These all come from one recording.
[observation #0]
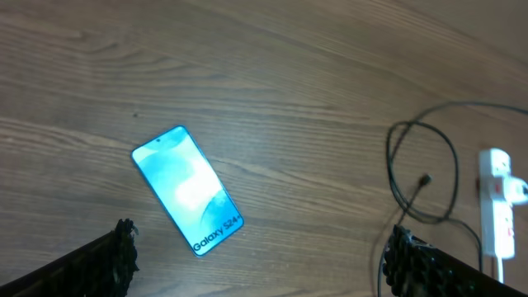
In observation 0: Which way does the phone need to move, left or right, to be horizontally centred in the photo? right
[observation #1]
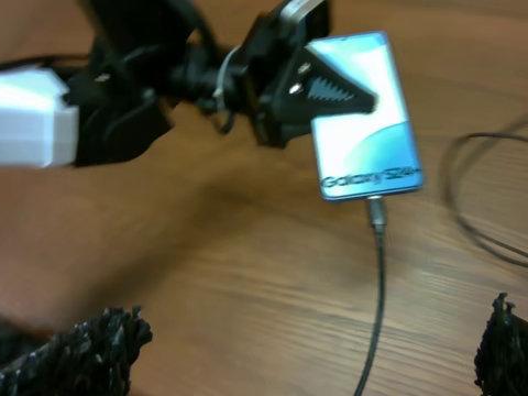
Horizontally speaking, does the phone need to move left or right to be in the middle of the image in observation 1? left
